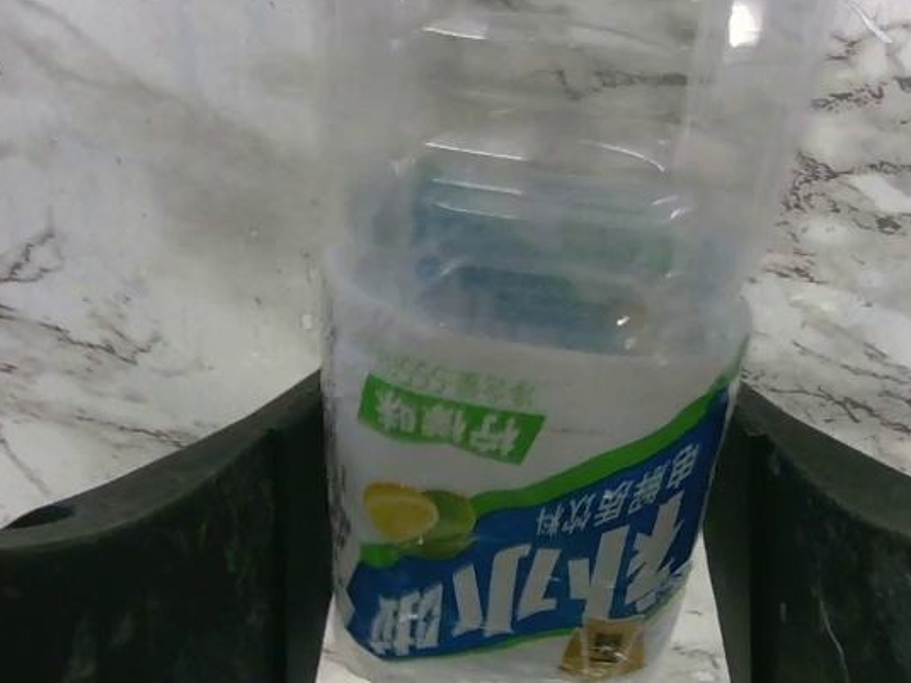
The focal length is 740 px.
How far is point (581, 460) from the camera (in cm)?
9.9
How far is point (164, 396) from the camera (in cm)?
18.2
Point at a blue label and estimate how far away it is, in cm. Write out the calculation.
Position in the image: (540, 556)
Edge pixels: (348, 620), (706, 494)
Size in pixels = sqrt((706 - 348)^2 + (620 - 494)^2) = 380 px
Real size ≈ 5.8 cm
Distance from the camera = focal length * real size / size in pixels = 740 * 5.8 / 380 = 11.3 cm
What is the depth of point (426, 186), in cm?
15.2
